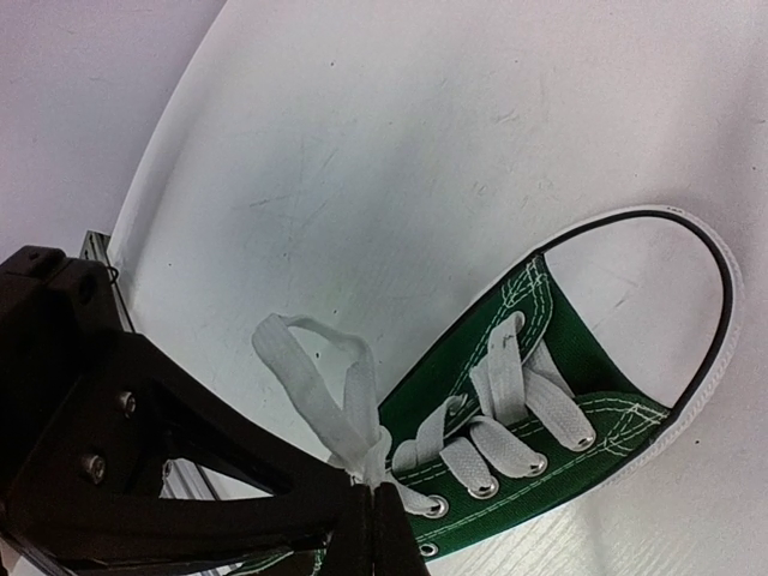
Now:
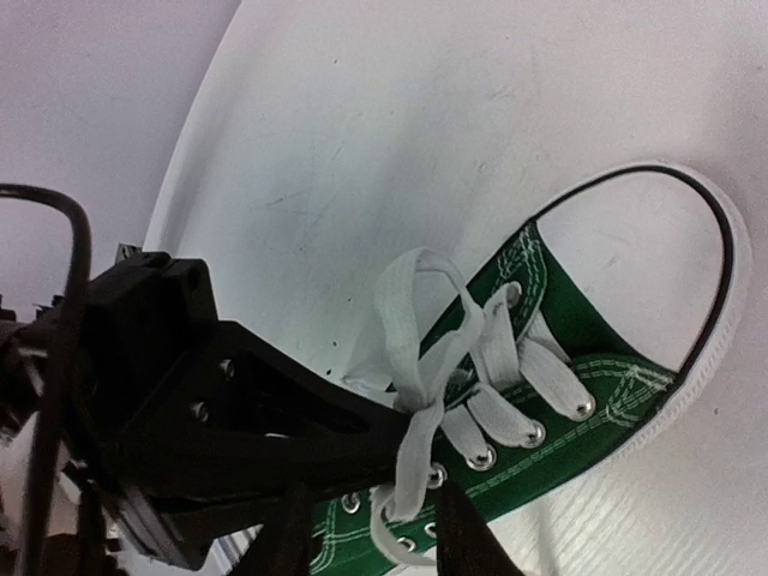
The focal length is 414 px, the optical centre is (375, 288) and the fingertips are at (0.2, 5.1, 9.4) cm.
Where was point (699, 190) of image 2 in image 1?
[703, 239]
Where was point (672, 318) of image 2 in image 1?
[672, 359]
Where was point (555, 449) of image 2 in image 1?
[552, 476]
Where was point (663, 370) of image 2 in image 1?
[659, 406]
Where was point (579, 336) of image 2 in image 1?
[582, 371]
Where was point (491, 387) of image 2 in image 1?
[496, 420]
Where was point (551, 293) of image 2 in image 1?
[556, 326]
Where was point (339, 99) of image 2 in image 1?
[333, 103]
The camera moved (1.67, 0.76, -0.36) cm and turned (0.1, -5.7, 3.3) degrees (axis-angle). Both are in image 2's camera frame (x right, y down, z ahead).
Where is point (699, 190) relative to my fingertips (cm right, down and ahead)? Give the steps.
In image 1: (703, 239)
Lens distortion: too large to triangulate
Estimated depth ≈ 9.4 cm
Right of the camera ≈ 9.6 cm
Down from the camera ≈ -2.9 cm
Offset = (right, down, depth) - fingertips = (9.6, -2.9, 9.4) - (0.2, 5.1, 9.4) = (9.4, -8.0, 0.0) cm
Between the fingers? no
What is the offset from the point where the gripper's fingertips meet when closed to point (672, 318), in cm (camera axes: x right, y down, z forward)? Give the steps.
In image 1: (672, 359)
Lens distortion: too large to triangulate
Estimated depth ≈ 9.5 cm
Right of the camera ≈ 8.3 cm
Down from the camera ≈ 0.8 cm
Offset = (right, down, depth) - fingertips = (8.3, 0.8, 9.5) - (0.2, 5.1, 9.4) = (8.1, -4.3, 0.1) cm
Between the fingers? no
